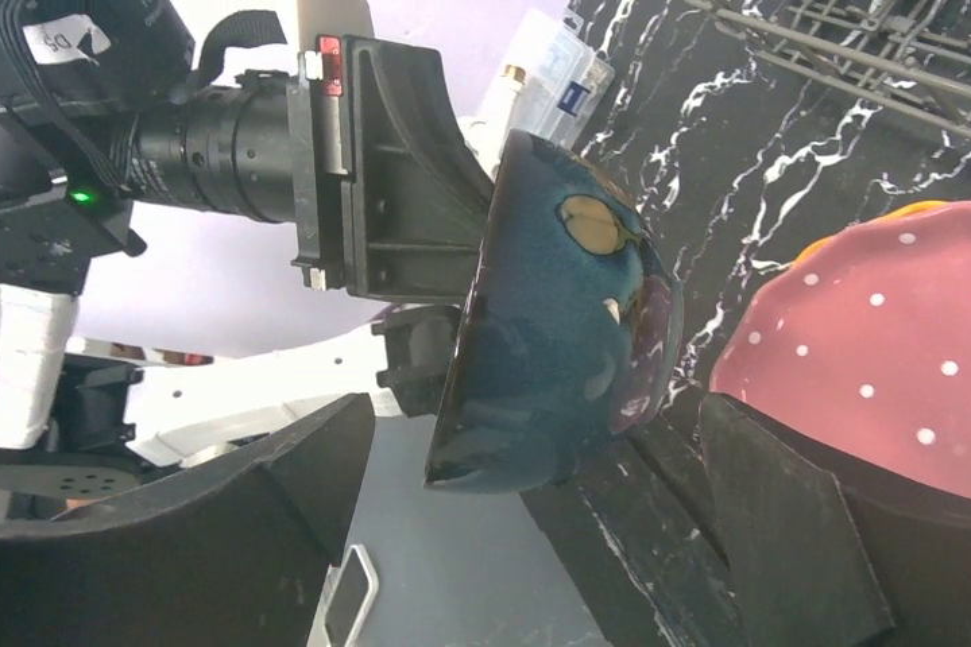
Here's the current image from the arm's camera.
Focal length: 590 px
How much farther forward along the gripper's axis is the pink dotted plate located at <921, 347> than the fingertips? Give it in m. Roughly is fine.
0.08 metres
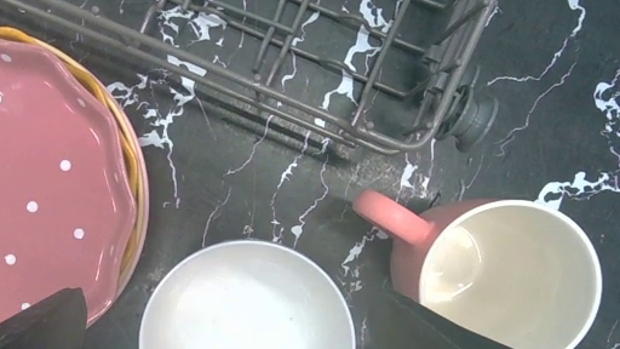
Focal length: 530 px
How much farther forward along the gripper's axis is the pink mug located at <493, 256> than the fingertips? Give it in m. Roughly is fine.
0.11 metres
